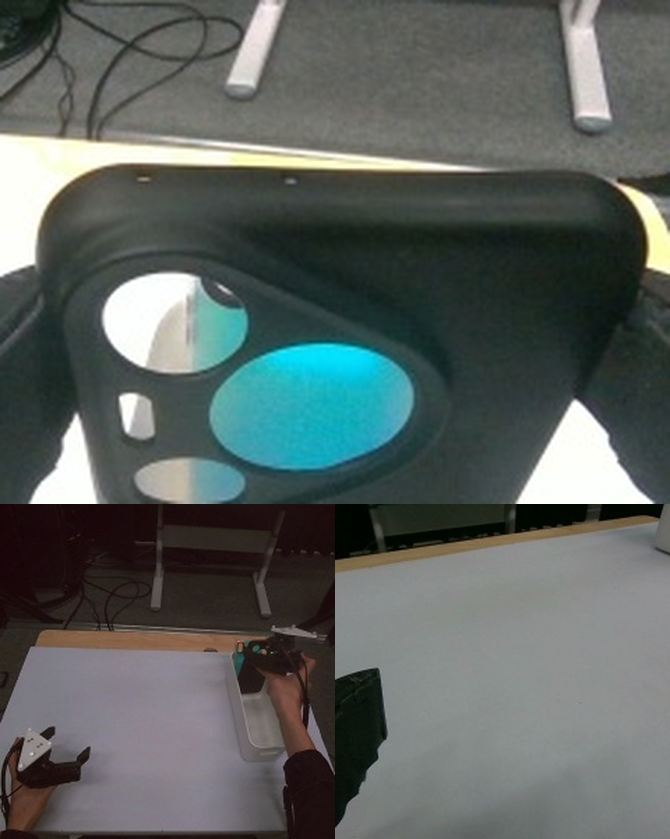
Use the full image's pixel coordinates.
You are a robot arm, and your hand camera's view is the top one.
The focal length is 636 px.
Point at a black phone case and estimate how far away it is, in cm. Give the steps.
Pixel: (333, 394)
Edges: (76, 389), (578, 389)
Span in the image = 578 - 76 = 502 px
True span: about 6.8 cm
Distance = focal length * true span / span in the image = 636 * 6.8 / 502 = 8.6 cm
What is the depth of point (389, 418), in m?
0.09
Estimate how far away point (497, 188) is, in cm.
7.5
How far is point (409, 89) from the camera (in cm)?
143.4
